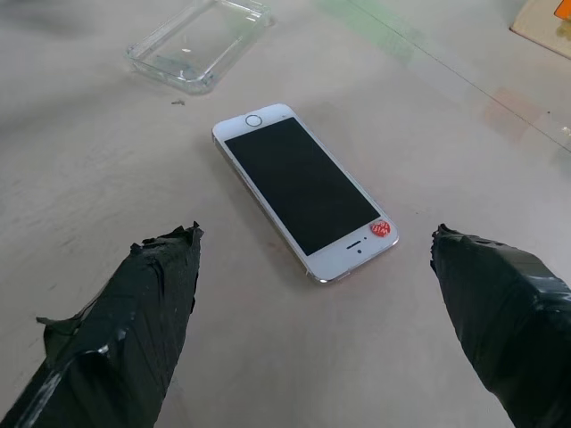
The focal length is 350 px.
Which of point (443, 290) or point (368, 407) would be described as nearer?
point (443, 290)

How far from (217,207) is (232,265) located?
0.111ft

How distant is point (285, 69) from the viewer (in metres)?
0.242

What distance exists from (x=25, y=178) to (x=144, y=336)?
157 mm

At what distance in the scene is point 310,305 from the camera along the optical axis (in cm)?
15.3

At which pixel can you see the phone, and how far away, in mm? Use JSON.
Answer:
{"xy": [303, 189], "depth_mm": 182}

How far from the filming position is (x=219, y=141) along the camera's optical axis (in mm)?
197

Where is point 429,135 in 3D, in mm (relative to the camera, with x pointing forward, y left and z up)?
(218, -92, 49)

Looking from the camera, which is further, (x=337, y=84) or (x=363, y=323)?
(x=337, y=84)

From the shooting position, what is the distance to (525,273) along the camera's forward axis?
0.068 metres

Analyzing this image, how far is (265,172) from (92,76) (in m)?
0.135

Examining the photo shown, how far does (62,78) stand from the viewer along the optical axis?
219 mm

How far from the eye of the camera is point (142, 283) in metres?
0.067

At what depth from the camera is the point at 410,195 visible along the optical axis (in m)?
0.188

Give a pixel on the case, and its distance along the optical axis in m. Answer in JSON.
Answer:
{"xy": [201, 40], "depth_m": 0.250}

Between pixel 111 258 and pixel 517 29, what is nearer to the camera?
pixel 111 258

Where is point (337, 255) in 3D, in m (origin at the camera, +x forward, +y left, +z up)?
(0.164, -0.026, -0.019)

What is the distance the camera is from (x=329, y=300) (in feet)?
0.509

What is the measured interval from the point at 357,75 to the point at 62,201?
199 mm
